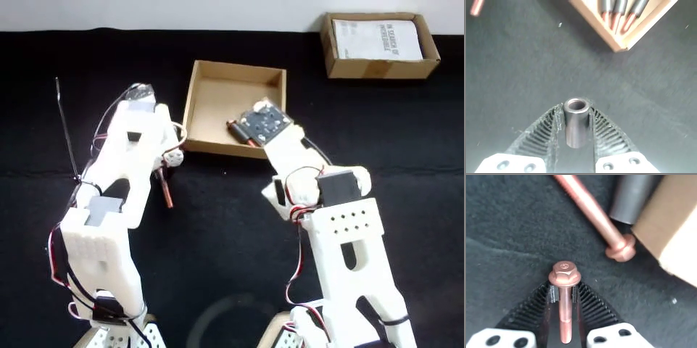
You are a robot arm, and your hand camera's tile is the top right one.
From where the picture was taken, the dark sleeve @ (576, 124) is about 12.1 cm away.
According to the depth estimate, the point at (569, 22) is 24.7 cm from the camera.
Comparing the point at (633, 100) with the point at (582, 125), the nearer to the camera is the point at (582, 125).
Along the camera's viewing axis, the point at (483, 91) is 22.7 cm out.
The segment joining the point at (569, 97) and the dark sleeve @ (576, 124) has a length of 13.0 cm.
